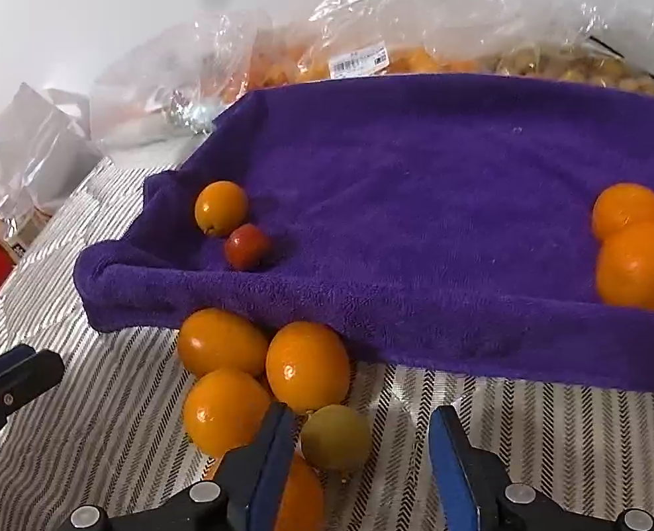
Operator: Find the depth of the point at column 397, row 205. (in cm) No need to be exact. Spell it out.
Robot: twenty-two centimetres
Operator: what depth is the point at column 85, row 268 at
(in cm) No need to be exact. Spell it out.
Robot: twenty centimetres
Operator: Report the depth value at the point at column 228, row 329. (in cm) No need to be exact. Spell it out.
Robot: sixteen centimetres
Operator: Guess how far the point at column 61, row 506 is from the lens. (in cm) No need to be exact. Spell it out.
Robot: fourteen centimetres
Operator: From where this photo was taken, how far away is the point at column 515, row 490 in cm? No need to be exact. Spell it out.
Robot: seven centimetres
Operator: What's the range from the camera to the point at column 500, row 379 in cm? No need to be exact. Spell it out.
Robot: fourteen centimetres
Operator: what is distance of the point at column 604, row 375 to the camera
(in cm) No need to be exact. Spell it out.
Robot: twelve centimetres
